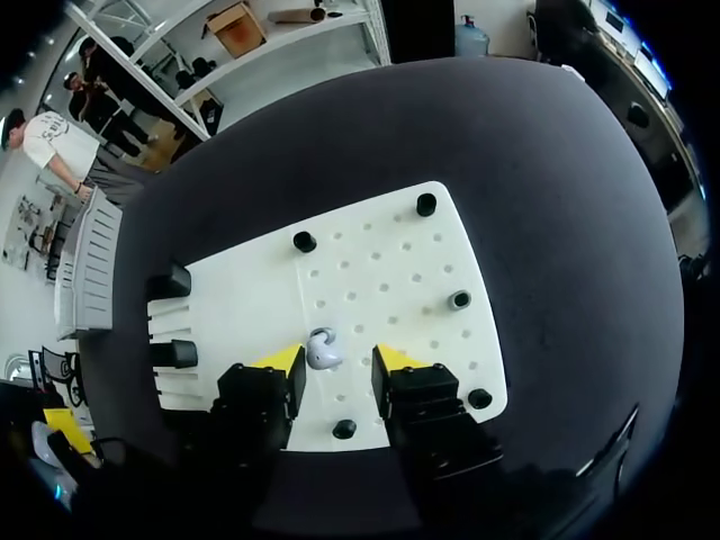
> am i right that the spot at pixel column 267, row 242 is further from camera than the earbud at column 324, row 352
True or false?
true
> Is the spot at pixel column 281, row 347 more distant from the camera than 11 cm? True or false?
true
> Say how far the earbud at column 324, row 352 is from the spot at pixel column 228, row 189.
18.0 cm
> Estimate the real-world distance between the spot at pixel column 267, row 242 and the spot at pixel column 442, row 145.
15.5 cm
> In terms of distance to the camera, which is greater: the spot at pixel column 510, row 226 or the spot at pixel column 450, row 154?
the spot at pixel column 450, row 154
